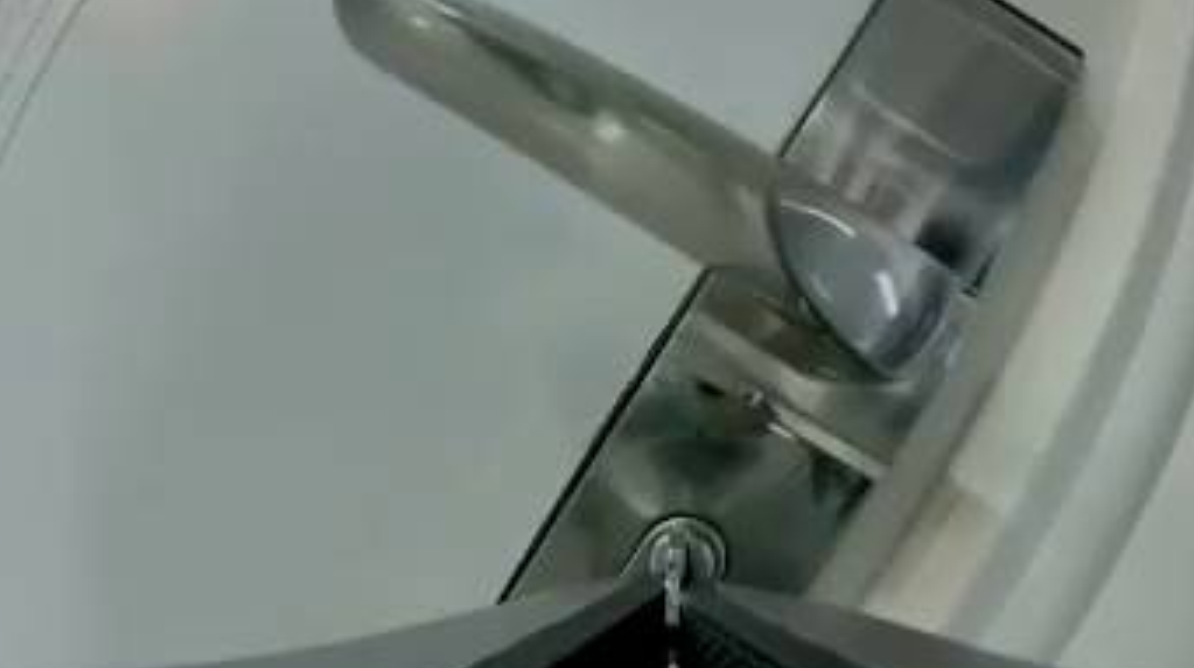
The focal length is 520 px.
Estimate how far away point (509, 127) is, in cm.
8.6
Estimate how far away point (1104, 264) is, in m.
0.113
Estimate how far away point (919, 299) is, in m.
0.080
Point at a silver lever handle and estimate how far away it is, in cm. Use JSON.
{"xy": [604, 131], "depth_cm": 7.9}
